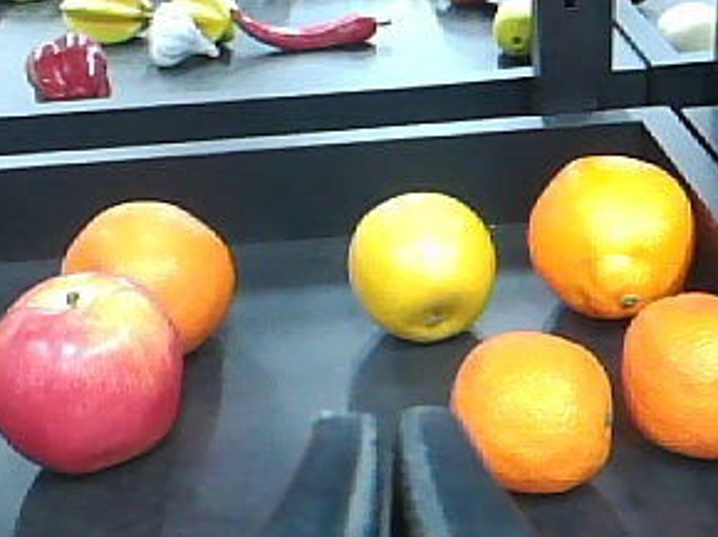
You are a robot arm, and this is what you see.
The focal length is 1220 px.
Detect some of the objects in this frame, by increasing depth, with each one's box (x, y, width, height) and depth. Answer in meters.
- orange fruit: [451, 332, 161, 160]; 0.536 m
- yellow lemon: [349, 193, 149, 151]; 0.664 m
- orange fruit: [62, 200, 173, 151]; 0.673 m
- orange fruit: [527, 156, 166, 163]; 0.674 m
- red chili pepper: [27, 32, 84, 69]; 1.081 m
- red chili pepper: [233, 10, 148, 42]; 1.251 m

